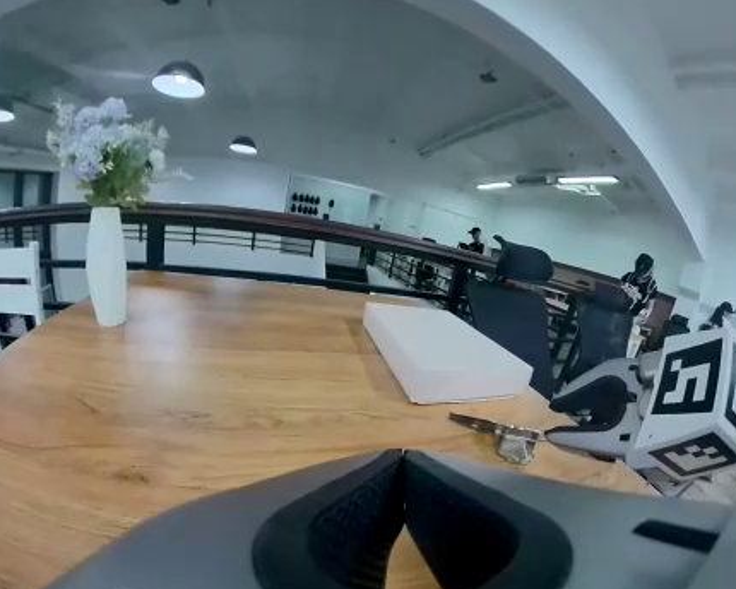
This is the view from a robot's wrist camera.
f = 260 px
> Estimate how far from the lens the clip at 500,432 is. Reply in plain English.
The distance from the camera to the clip at 500,432 is 282 millimetres.
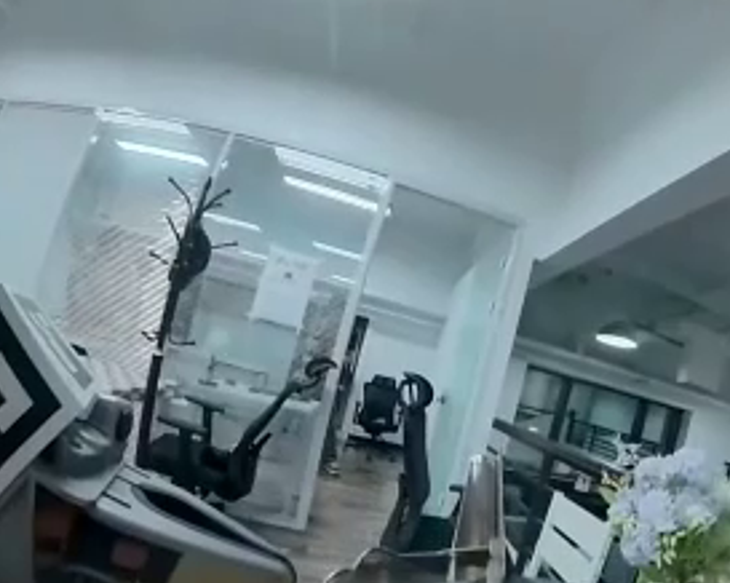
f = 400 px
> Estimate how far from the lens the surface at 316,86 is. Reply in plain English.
The distance from the camera to the surface at 316,86 is 2778 millimetres.
